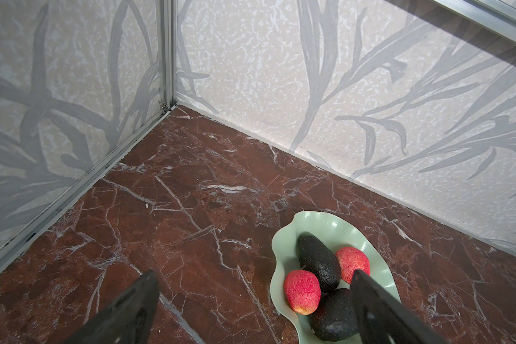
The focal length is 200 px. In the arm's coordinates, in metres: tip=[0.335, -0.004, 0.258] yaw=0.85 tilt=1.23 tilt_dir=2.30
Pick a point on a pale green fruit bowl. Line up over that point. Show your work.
Pale green fruit bowl: at (280, 247)
Spot straight below the gripper: (195, 337)
Offset right in the image ~ 0.116 m
Offset up in the image ~ 0.110 m
Image right, in the arm's axes = (cos(yaw), sin(yaw)) = (cos(0.85), sin(0.85)) = (0.660, 0.751)
Image up, in the arm's axes = (-sin(yaw), cos(yaw)) = (-0.751, 0.660)
Move = offset right * image right + offset up * image up = 0.116 * (0.660, 0.751) + 0.110 * (-0.751, 0.660) = (-0.006, 0.160) m
Target = tip + move = (0.335, -0.004) + (-0.006, 0.160) = (0.329, 0.156) m
Distance to move = sqrt((-0.006)**2 + 0.160**2) = 0.160 m
Lined up to begin with (within 0.02 m)? 0.160 >= 0.02, so no
